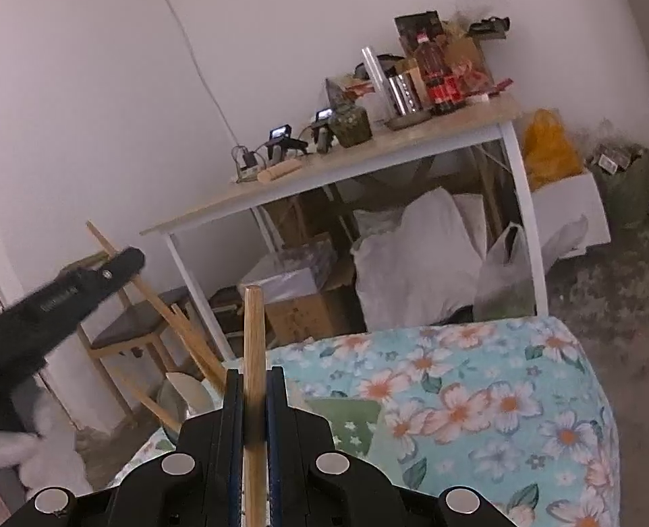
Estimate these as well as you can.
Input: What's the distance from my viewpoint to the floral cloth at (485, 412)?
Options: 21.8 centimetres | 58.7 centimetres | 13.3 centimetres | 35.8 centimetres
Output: 35.8 centimetres
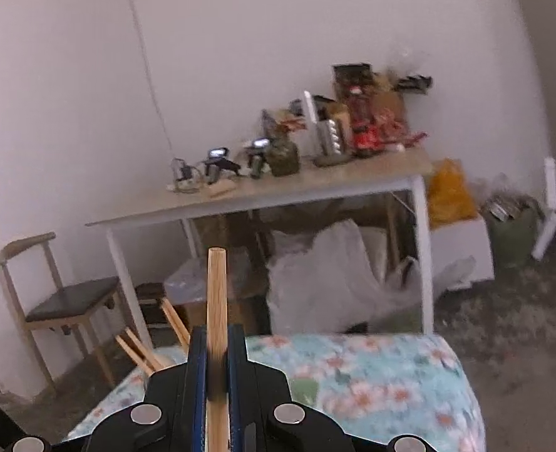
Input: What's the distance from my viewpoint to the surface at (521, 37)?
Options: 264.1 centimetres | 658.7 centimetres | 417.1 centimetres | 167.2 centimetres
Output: 167.2 centimetres
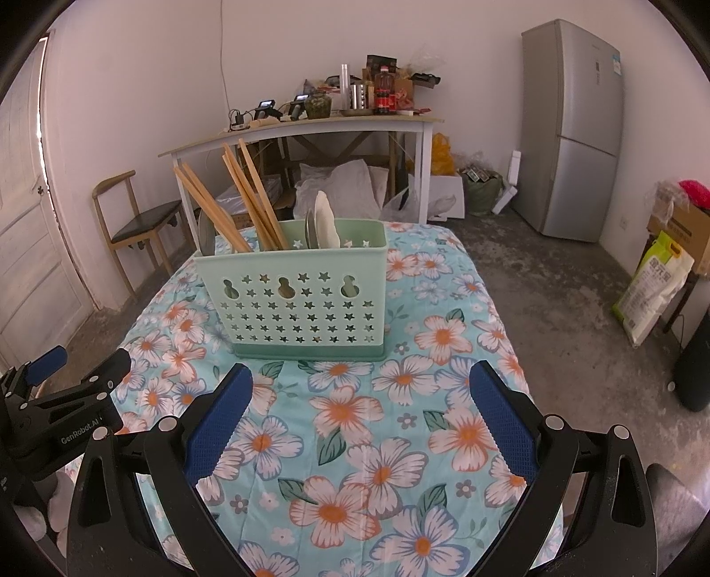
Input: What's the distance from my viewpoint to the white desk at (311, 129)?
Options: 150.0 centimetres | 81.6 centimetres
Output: 81.6 centimetres
